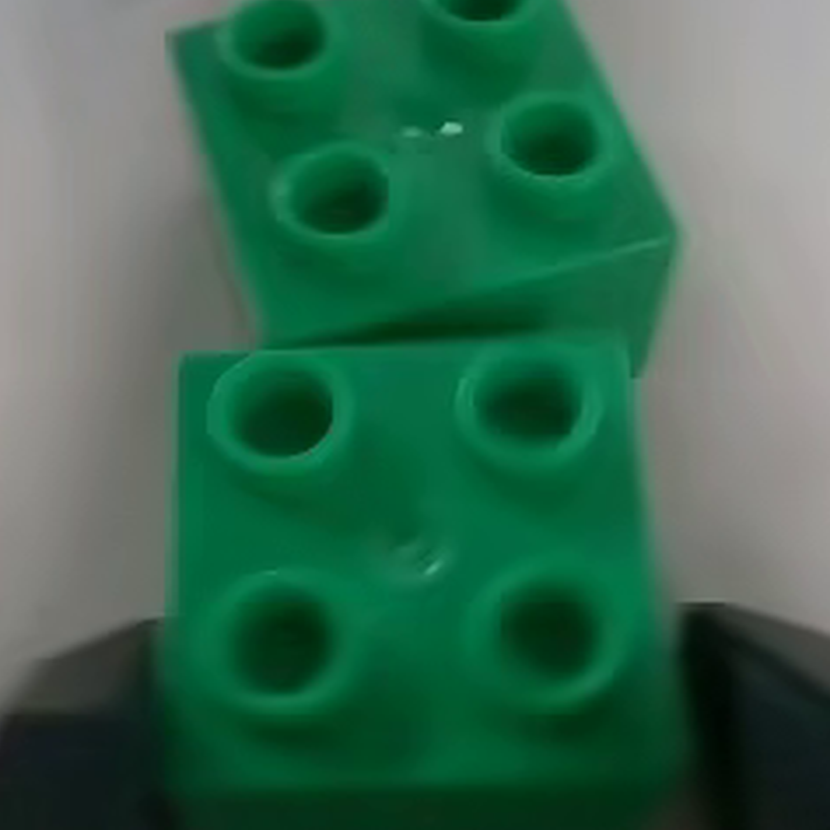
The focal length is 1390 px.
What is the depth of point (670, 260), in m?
0.10
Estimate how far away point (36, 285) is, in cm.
12.1
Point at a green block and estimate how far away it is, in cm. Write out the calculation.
Pixel: (415, 653)
Opposite edges: (168, 603), (655, 593)
Apparent span = √((655 − 168)² + (603 − 593)²) = 487 px
True span ≈ 3.1 cm
Distance = focal length × true span ÷ apparent span = 1390 × 3.1 ÷ 487 = 8.8 cm
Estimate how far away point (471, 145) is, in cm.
10.8
